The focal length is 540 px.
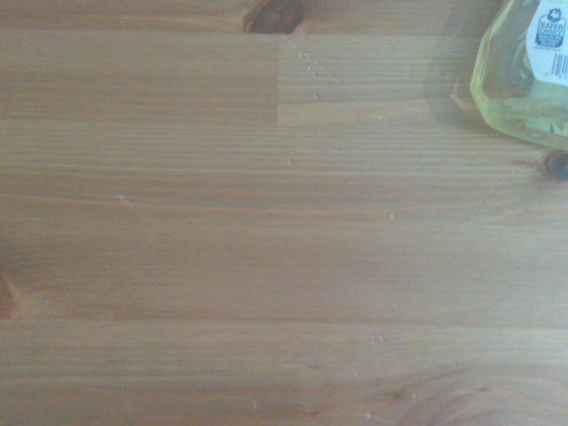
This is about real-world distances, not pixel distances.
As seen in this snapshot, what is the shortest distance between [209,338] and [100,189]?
0.282 feet

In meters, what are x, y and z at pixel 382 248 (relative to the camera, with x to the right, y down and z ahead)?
(0.046, 0.013, 0.248)

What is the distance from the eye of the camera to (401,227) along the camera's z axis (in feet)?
0.818

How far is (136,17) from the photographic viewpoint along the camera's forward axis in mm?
267

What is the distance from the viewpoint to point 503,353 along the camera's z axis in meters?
0.240

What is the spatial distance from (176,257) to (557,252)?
17.5 cm

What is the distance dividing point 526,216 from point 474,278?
3.8 cm

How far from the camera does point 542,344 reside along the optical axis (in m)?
0.241

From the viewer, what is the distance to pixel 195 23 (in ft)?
0.873

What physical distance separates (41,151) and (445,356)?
208 millimetres

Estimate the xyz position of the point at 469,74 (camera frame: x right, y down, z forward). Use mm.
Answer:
(91, -70, 262)

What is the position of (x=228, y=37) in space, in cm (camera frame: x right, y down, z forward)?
(-2.6, -8.9, 26.5)

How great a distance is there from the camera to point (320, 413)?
0.774 ft

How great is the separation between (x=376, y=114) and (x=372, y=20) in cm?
4.8

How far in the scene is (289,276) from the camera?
0.246 meters

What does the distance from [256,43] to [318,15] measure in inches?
1.33

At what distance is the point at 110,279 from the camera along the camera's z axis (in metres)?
0.246

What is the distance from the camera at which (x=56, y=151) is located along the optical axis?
0.256 meters
